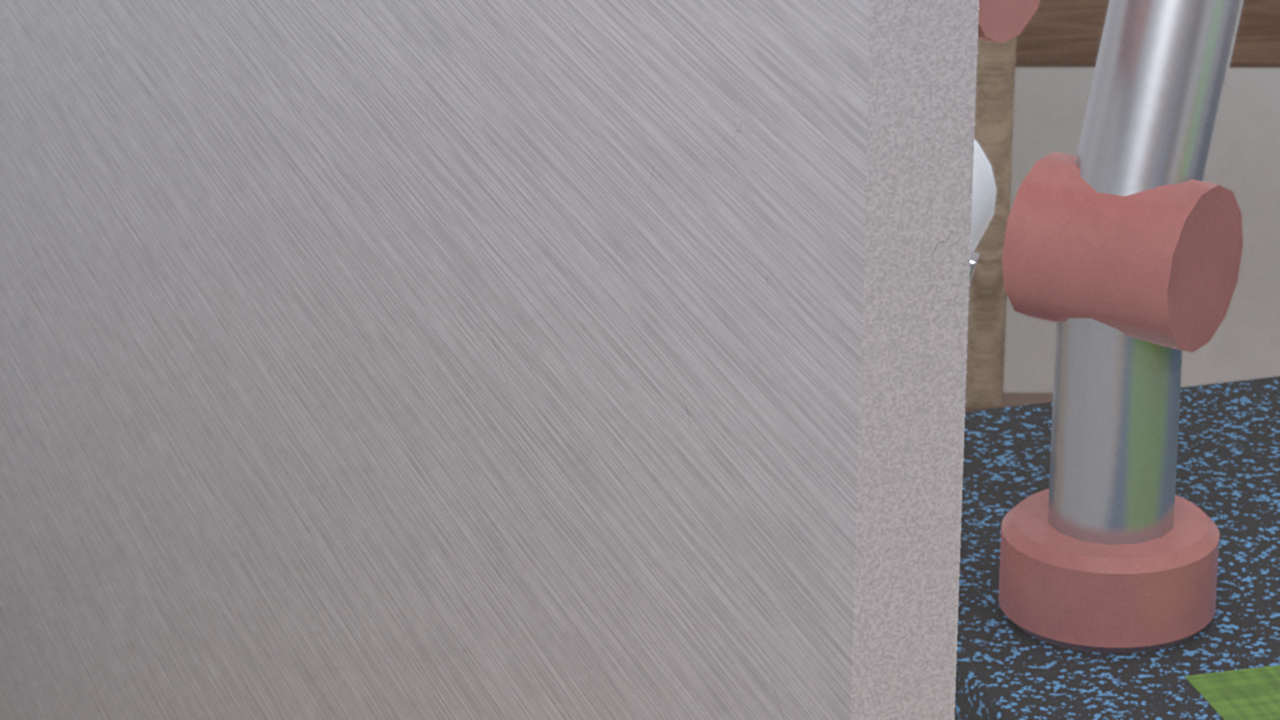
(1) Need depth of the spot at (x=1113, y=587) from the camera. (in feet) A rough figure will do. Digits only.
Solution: 6
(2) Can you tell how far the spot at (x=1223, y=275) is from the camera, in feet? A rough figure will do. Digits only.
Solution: 6
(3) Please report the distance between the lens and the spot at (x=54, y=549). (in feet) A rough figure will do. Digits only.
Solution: 6
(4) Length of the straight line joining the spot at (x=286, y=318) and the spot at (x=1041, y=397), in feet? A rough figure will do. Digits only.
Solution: 6
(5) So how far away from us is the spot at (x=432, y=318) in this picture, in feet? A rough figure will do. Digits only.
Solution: 4
